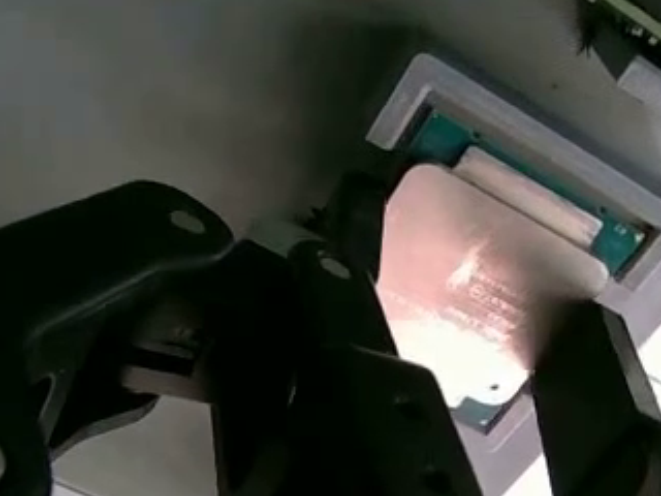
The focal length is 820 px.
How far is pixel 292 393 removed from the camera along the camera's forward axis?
0.094 metres

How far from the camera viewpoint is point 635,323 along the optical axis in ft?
0.541

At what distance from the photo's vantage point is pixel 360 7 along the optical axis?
14.2cm

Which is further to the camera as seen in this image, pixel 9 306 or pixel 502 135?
pixel 502 135

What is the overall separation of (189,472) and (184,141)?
8.4cm

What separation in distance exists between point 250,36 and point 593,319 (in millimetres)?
77

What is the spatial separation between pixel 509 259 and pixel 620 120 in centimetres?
3.2

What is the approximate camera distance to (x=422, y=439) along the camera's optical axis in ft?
0.268

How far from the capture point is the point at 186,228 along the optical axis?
0.108 meters

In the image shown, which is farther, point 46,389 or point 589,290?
point 589,290

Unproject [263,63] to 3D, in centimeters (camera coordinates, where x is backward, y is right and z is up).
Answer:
(-14.8, -1.1, 3.2)

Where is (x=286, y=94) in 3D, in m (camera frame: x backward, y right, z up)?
(-0.150, -0.007, 0.027)

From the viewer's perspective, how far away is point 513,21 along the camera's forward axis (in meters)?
0.140

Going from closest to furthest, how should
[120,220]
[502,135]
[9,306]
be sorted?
[9,306], [120,220], [502,135]

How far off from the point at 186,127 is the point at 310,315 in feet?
0.225

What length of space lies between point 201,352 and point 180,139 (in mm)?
60

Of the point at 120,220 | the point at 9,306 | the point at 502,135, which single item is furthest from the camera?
the point at 502,135

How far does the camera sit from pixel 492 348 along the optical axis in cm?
15.1

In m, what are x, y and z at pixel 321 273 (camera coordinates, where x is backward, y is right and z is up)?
(-0.109, -0.001, -0.004)

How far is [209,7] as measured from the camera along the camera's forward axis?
0.475 feet

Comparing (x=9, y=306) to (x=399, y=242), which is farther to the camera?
(x=399, y=242)

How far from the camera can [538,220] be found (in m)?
0.140

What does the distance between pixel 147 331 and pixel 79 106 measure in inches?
2.61
